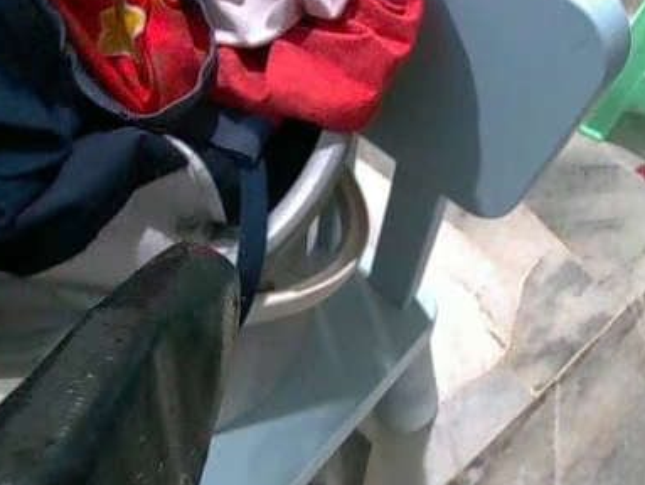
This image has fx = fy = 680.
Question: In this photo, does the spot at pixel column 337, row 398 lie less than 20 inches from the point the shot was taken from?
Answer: No

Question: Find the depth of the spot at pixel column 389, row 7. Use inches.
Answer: 14.3 inches

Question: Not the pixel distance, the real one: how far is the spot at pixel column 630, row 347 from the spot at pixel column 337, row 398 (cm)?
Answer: 50.8 centimetres

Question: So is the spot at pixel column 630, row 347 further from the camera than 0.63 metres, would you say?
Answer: Yes

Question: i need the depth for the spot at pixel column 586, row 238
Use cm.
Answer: 98.8 centimetres

